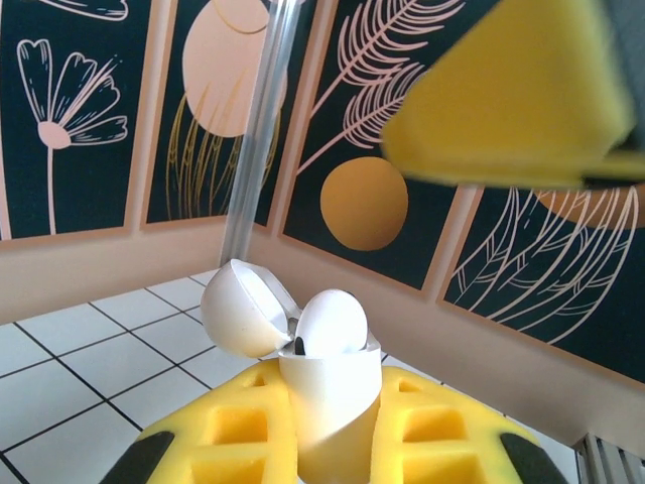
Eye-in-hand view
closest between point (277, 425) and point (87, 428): point (277, 425)
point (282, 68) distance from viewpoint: 780 mm
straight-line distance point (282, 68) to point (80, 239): 482 mm
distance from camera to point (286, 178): 822 mm
